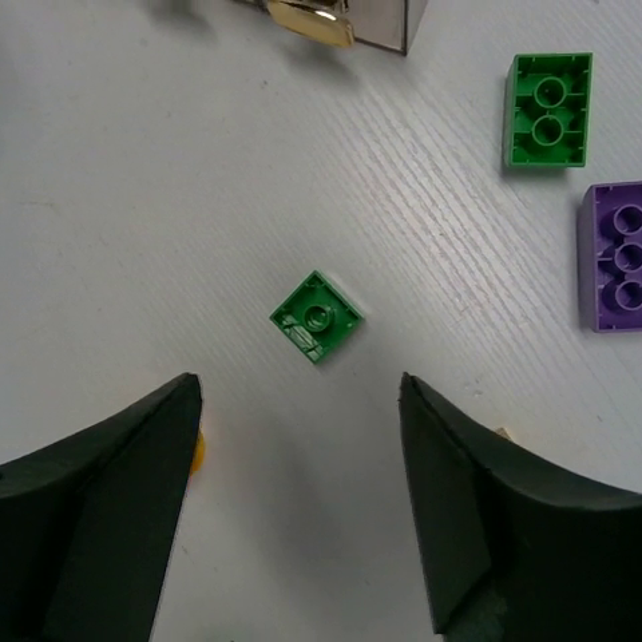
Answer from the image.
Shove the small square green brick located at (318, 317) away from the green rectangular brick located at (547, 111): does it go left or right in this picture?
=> Left.
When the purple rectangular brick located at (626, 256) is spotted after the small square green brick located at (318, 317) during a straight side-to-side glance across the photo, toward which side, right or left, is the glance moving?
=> Right.
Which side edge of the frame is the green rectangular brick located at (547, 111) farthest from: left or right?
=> Left.
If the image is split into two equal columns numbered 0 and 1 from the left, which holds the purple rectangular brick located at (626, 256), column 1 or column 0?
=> Column 1.
